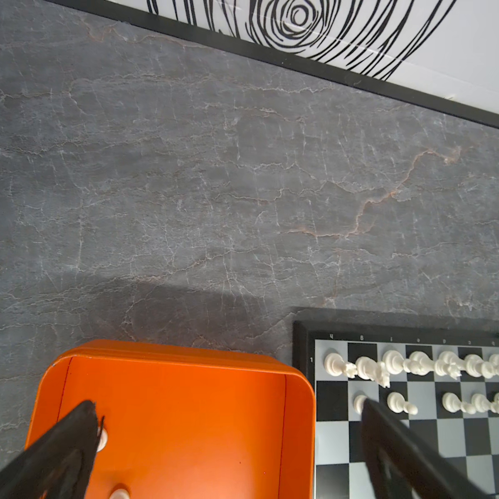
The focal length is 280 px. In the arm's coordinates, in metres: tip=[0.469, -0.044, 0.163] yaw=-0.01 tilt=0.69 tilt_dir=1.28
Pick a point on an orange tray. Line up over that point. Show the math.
Orange tray: pixel (209, 414)
Spot straight below the gripper: (189, 353)
Gap right in the picture ≈ 0.017 m
Gap up in the picture ≈ -0.048 m
Picture right, in the arm's axes = (cos(yaw), sin(yaw)) = (cos(-0.01), sin(-0.01)) = (1.000, -0.010)
Picture up, in the arm's axes = (-sin(yaw), cos(yaw)) = (0.010, 1.000)
Move = gap right × picture right + gap up × picture up = 0.017 × (1.000, -0.010) + (-0.048) × (0.010, 1.000) = (0.017, -0.048) m
New position = tip + move = (0.469, -0.044) + (0.017, -0.048) = (0.486, -0.092) m
Length of the move = √(0.017² + (-0.048)²) = 0.051 m
Already lined up (within 0.02 m)? 0.051 ≥ 0.02, so no
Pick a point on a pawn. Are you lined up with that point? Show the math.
Pawn: pixel (395, 401)
Spot straight below the gripper: (189, 353)
Gap right in the picture ≈ 0.183 m
Gap up in the picture ≈ -0.043 m
Picture right, in the arm's axes = (cos(yaw), sin(yaw)) = (cos(-0.01), sin(-0.01)) = (1.000, -0.010)
Picture up, in the arm's axes = (-sin(yaw), cos(yaw)) = (0.010, 1.000)
Move = gap right × picture right + gap up × picture up = 0.183 × (1.000, -0.010) + (-0.043) × (0.010, 1.000) = (0.183, -0.045) m
New position = tip + move = (0.469, -0.044) + (0.183, -0.045) = (0.652, -0.089) m
Length of the move = √(0.183² + (-0.045)²) = 0.188 m
Lined up (within 0.02 m)? 0.188 ≥ 0.02, so no
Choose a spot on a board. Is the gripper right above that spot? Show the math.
Board: pixel (495, 445)
Spot straight below the gripper: (189, 353)
Gap right in the picture ≈ 0.300 m
Gap up in the picture ≈ -0.092 m
Picture right, in the arm's axes = (cos(yaw), sin(yaw)) = (cos(-0.01), sin(-0.01)) = (1.000, -0.010)
Picture up, in the arm's axes = (-sin(yaw), cos(yaw)) = (0.010, 1.000)
Move = gap right × picture right + gap up × picture up = 0.300 × (1.000, -0.010) + (-0.092) × (0.010, 1.000) = (0.299, -0.095) m
New position = tip + move = (0.469, -0.044) + (0.299, -0.095) = (0.768, -0.139) m
Length of the move = √(0.299² + (-0.095)²) = 0.314 m
Lined up (within 0.02 m)? 0.314 ≥ 0.02, so no
